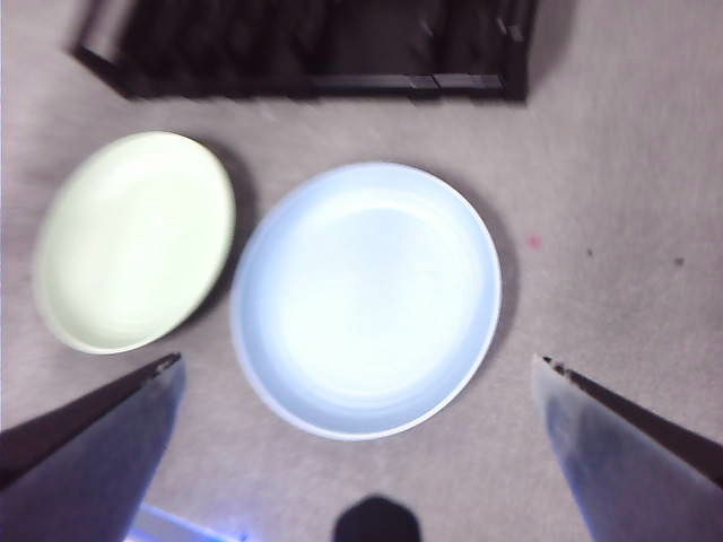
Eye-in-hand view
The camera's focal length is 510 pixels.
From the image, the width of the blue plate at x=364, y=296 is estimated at 0.208 m.
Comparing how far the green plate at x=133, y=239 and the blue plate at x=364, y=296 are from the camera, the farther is the green plate.
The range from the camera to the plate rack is 0.449 m.
